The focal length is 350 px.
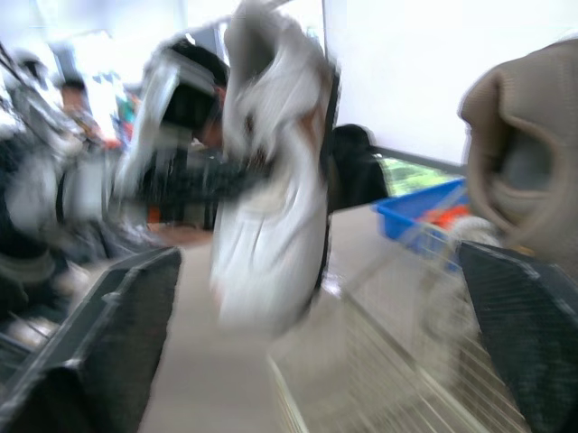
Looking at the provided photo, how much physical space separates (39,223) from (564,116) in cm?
36.5

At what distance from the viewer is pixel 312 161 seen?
0.531ft

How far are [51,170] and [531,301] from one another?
0.328 meters

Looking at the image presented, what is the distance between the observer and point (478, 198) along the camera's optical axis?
0.210 metres

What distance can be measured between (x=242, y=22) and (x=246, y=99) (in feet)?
0.109

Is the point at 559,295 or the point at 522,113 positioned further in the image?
the point at 522,113

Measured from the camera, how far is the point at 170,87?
0.697ft

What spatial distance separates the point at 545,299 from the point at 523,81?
0.146m

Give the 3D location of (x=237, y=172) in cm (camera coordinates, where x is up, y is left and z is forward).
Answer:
(2.3, 2.5, 17.5)

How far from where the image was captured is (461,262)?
10.0 centimetres

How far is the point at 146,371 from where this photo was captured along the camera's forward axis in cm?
7.6

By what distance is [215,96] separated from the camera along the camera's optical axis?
0.740 feet

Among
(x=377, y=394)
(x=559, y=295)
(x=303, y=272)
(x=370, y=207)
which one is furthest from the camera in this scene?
(x=370, y=207)

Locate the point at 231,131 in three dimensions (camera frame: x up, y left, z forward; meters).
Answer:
(0.044, 0.029, 0.179)

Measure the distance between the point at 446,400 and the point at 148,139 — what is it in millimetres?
316

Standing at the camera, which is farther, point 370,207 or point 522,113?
point 370,207

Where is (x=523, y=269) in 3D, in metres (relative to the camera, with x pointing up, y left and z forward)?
(-0.011, -0.049, 0.073)

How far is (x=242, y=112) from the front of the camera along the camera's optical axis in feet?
0.559

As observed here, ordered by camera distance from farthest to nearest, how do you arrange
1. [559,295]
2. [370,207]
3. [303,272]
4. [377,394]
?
[370,207] > [377,394] > [303,272] > [559,295]

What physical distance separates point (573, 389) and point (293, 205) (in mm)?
117

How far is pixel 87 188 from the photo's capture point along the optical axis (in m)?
0.273

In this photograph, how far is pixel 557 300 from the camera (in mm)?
64

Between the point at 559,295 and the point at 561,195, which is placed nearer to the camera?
the point at 559,295
